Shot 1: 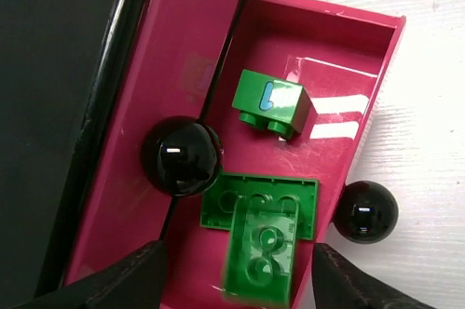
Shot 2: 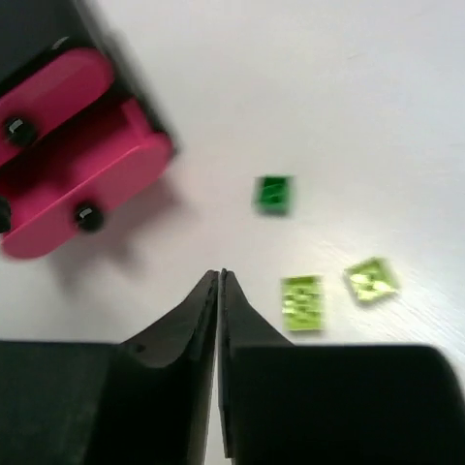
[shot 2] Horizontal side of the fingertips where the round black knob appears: left
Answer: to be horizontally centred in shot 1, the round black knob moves left.
